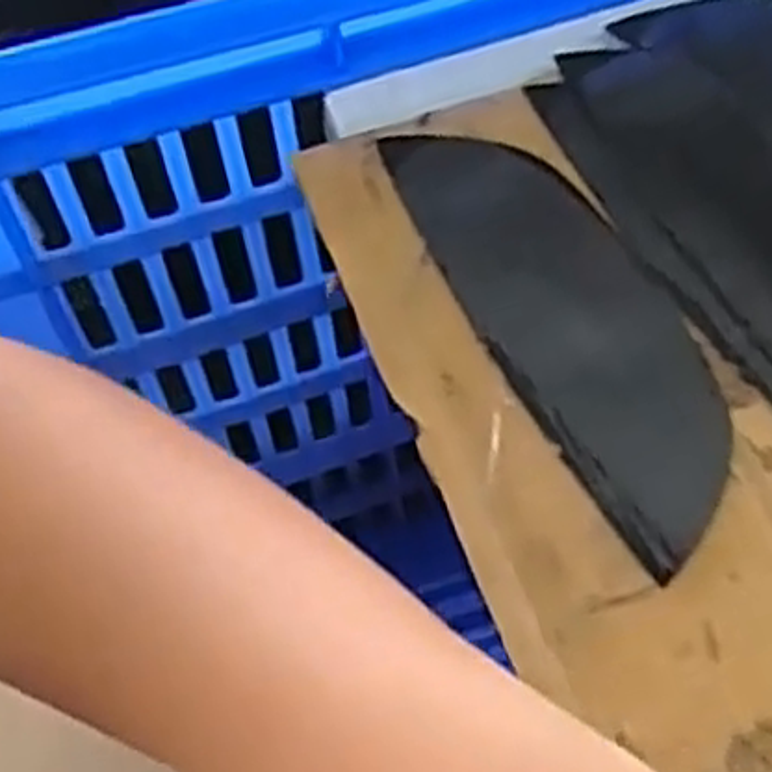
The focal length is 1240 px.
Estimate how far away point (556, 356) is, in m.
0.319
